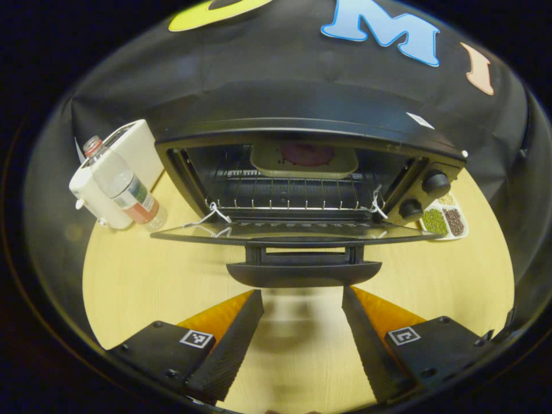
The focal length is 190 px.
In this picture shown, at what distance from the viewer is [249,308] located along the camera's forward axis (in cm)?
11.2

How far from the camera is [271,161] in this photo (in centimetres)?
26.3

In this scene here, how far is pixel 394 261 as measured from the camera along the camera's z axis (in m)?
0.227

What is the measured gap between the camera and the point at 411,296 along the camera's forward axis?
7.33 inches

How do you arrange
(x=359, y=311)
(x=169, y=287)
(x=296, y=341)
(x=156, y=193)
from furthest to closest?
1. (x=156, y=193)
2. (x=169, y=287)
3. (x=296, y=341)
4. (x=359, y=311)

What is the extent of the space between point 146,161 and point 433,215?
2.047 feet

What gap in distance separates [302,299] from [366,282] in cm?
9.4

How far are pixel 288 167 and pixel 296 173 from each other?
0.67 inches

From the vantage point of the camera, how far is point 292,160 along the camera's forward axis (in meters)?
0.261

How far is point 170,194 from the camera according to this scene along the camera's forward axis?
34.2 cm

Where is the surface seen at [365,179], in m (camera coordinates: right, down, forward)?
(0.137, -0.050, 0.258)

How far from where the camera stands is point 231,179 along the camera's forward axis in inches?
11.15

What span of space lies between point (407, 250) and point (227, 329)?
0.287 m

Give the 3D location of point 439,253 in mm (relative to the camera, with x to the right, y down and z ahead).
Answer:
(288, 95, 222)

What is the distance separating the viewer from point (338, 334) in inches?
6.75

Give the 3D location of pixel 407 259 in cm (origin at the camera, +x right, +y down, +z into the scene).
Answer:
(20.8, 9.5, 22.7)

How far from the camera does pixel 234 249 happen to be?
0.260 metres

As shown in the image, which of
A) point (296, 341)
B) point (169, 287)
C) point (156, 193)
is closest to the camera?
point (296, 341)

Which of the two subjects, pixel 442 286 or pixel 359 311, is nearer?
pixel 359 311

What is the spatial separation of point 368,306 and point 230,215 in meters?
0.213

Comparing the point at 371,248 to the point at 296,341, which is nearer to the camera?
the point at 296,341

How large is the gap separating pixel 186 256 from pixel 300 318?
0.644ft
